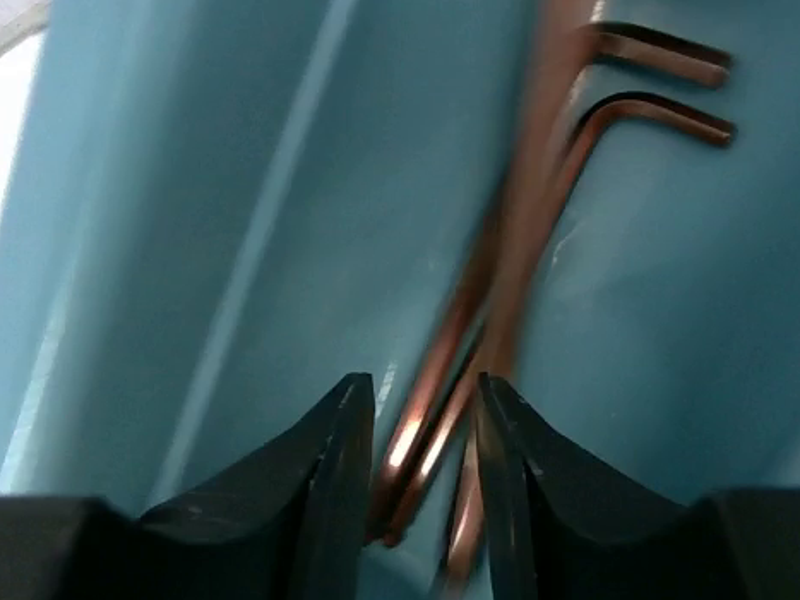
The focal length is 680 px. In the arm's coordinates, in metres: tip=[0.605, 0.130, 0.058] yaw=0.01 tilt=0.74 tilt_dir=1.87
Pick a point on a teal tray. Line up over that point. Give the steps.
Teal tray: at (189, 230)
Where the gripper would land: (457, 353)
Gap right in the picture ≈ -0.039 m
Gap up in the picture ≈ 0.035 m
Picture right, in the arm's axes = (cos(yaw), sin(yaw)) = (cos(0.01), sin(0.01)) = (1.000, 0.010)
Picture up, in the arm's axes = (-sin(yaw), cos(yaw)) = (-0.010, 1.000)
Move = gap right * picture right + gap up * picture up = -0.039 * (1.000, 0.010) + 0.035 * (-0.010, 1.000) = (-0.039, 0.035) m
New position = tip + move = (0.605, 0.130) + (-0.039, 0.035) = (0.566, 0.165) m
Distance to move = sqrt((-0.039)^2 + 0.035^2) = 0.052 m
Lined up before moving (within 0.02 m)? 0.052 >= 0.02, so no
